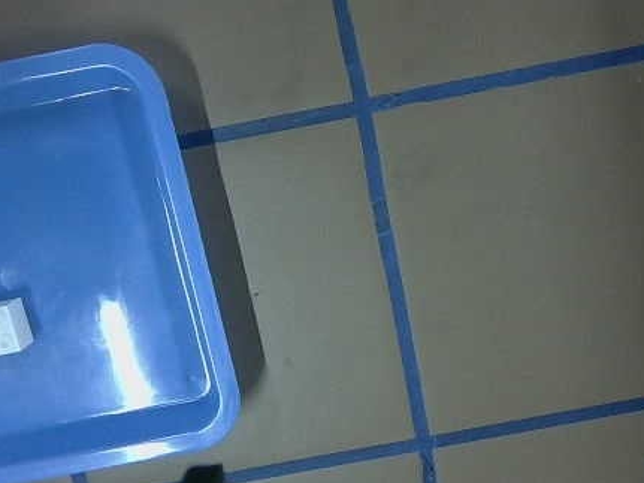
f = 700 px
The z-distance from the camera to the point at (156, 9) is 44.3 centimeters.
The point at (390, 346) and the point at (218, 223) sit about 14.4 centimeters from each other.
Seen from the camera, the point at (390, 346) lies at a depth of 48.1 centimeters.
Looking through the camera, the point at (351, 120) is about 45.0 centimeters away.
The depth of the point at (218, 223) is 47.0 centimeters.
